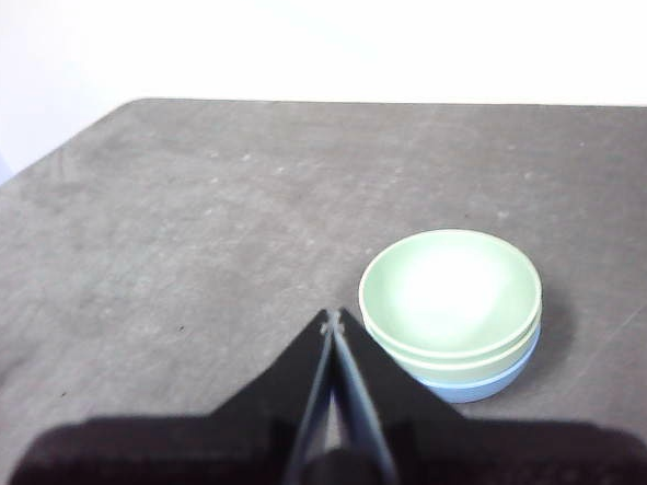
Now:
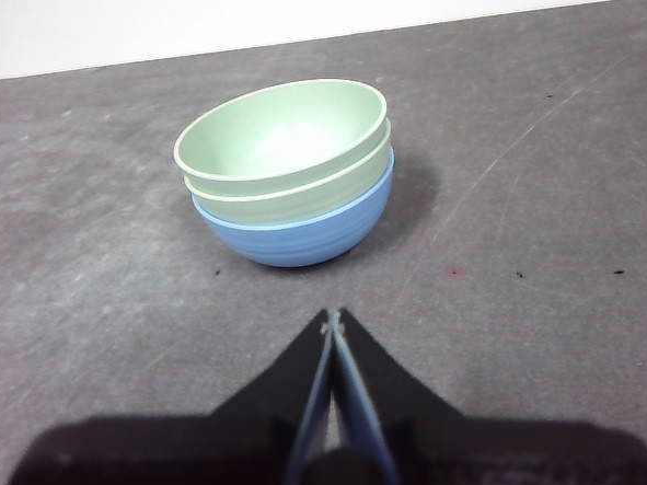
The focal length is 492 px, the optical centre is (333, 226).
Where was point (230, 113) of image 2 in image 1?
[402, 248]
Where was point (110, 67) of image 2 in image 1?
[278, 104]
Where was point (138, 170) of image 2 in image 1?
[308, 243]
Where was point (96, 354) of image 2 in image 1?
hidden
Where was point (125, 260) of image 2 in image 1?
hidden
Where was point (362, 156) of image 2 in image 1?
[516, 342]
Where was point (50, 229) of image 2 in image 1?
[243, 293]
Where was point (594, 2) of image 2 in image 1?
out of view
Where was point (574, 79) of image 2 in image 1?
out of view
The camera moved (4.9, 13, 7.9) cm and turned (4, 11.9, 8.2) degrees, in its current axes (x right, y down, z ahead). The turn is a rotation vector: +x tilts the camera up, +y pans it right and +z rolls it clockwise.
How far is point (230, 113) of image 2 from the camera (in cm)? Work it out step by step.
Match in image 1: (402, 248)
Lens distortion: small
Without the rotation = (402, 248) rotated by (-4, -11.9, -8.2) degrees = (305, 280)
Parallax in y = 280 - 113 = 167 px
Pixels from centre = 280 - 226 = 54 px
Depth = (focal length · move down - pixels from centre · move ahead) / parallax = (492 · 13 - 54 · 7.9) / 167 = (6396 - 426.6) / 167 = 5969.4 / 167 = 35.7 cm
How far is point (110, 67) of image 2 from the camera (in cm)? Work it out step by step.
Match in image 1: (278, 104)
Lens distortion: small
Without the rotation = (278, 104) rotated by (-4, -11.9, -8.2) degrees = (157, 152)
Parallax in y = 152 - 67 = 85 px
Pixels from centre = 152 - 226 = -74 px
Depth = (focal length · move down - pixels from centre · move ahead) / parallax = (492 · 13 - (-74) · 7.9) / 85 = (6396 - (-584.6)) / 85 = 6980.6 / 85 = 82.1 cm
